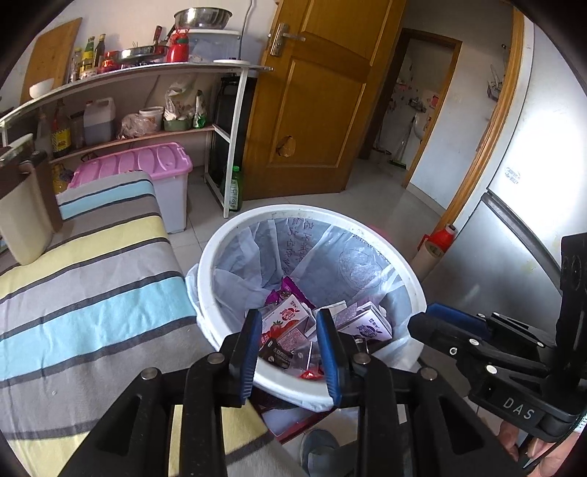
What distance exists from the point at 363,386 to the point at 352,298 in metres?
0.26

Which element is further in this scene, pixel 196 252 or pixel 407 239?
pixel 407 239

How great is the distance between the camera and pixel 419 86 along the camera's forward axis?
2.21 m

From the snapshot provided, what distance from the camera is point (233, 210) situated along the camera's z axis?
109.4cm

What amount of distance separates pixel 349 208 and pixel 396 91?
2273 mm

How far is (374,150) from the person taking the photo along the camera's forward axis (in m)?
2.68

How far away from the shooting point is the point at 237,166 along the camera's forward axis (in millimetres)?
996

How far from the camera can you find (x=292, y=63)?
0.76 m

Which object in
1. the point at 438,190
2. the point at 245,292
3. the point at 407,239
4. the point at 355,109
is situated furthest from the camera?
the point at 438,190

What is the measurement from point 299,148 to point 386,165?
7.404ft

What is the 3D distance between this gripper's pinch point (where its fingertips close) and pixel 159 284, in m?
0.12

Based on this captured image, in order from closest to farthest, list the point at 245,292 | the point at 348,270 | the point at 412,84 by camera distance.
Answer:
the point at 245,292 < the point at 348,270 < the point at 412,84

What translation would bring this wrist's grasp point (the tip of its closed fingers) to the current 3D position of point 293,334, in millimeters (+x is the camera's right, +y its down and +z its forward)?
(3, 56, 121)

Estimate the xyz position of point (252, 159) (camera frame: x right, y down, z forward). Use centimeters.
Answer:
(-19.9, -49.6, 107.2)

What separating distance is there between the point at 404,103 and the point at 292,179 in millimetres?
2661

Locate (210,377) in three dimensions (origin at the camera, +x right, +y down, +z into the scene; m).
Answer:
(-0.028, 0.042, 0.067)

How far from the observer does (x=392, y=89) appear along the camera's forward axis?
2103 millimetres

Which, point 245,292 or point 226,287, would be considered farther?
point 245,292

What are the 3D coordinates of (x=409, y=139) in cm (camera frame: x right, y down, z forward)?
(191.4, -188.4, 289.8)

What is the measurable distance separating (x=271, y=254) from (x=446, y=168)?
92.73 inches

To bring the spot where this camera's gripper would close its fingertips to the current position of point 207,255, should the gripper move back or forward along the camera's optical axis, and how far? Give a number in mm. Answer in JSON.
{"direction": "forward", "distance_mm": 72}

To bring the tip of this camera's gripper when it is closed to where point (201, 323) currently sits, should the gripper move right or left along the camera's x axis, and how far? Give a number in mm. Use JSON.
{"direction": "left", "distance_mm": 68}

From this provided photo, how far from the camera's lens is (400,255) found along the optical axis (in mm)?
272

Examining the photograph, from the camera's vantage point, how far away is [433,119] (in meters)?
1.63

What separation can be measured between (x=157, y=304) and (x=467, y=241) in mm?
734

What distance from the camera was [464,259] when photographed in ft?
1.76

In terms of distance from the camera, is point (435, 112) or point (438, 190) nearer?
point (435, 112)
